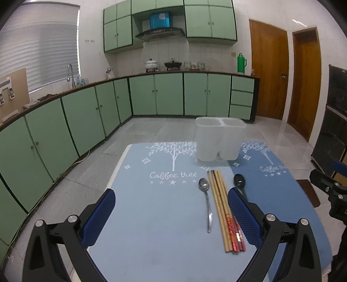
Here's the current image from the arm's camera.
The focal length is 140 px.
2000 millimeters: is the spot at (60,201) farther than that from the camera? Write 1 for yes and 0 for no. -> 0
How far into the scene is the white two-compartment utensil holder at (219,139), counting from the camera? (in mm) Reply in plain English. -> Around 398 millimeters.
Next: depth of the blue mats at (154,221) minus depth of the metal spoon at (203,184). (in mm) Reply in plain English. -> Something like -82 millimeters.
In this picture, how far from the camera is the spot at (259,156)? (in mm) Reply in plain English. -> Maybe 439 millimeters.
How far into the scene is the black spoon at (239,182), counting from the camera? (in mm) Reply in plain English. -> 324 millimeters from the camera.
